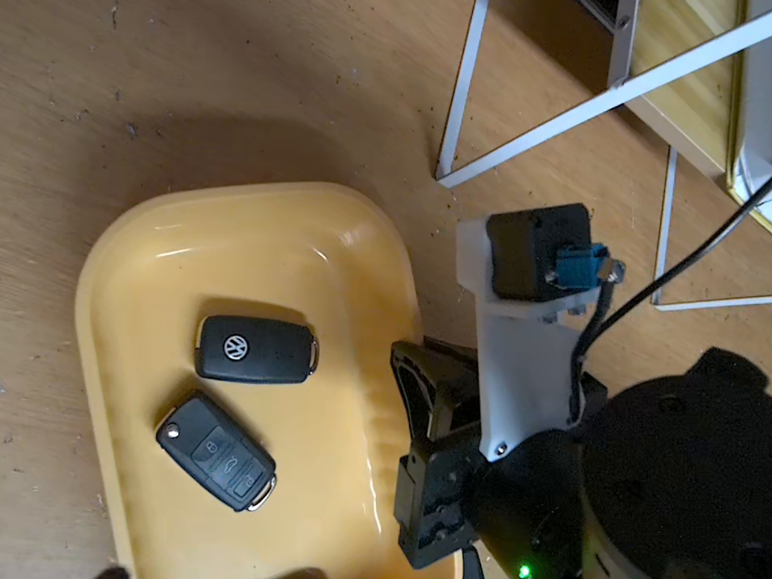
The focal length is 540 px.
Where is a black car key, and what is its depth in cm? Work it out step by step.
Pixel: (208, 443)
Edges: (172, 411), (266, 498)
Span in the image = √((266 - 172)² + (498 - 411)²) = 128 px
Real span ≈ 6.8 cm
Distance from the camera = focal length · real span / span in the image = 540 · 6.8 / 128 = 28.7 cm
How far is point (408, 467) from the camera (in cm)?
22.9
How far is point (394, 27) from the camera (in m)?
0.412
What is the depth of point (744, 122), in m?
0.322
